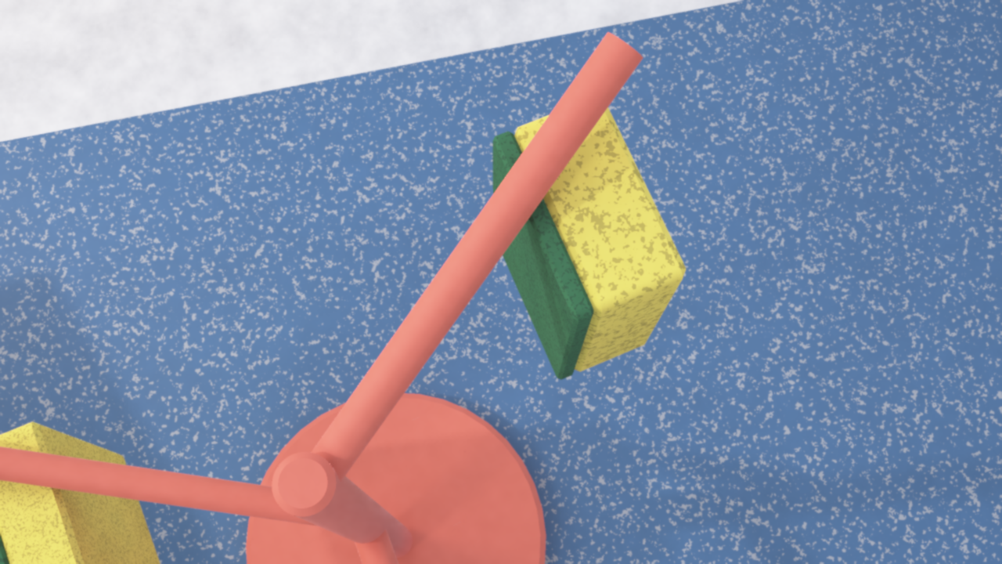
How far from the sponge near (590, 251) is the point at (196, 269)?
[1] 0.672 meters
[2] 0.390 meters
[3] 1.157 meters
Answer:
[2]
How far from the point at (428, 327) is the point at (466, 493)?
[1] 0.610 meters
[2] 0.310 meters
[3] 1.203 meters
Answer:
[2]
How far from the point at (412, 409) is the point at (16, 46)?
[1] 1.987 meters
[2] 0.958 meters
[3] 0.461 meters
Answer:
[2]
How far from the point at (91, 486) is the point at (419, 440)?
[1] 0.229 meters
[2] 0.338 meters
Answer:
[1]
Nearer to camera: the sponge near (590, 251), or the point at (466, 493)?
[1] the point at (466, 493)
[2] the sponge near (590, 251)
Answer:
[2]
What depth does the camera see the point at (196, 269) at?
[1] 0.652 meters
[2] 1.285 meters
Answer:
[1]
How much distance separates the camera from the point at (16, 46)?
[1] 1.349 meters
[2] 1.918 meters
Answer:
[1]
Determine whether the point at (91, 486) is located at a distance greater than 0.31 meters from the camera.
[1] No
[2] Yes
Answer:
[2]
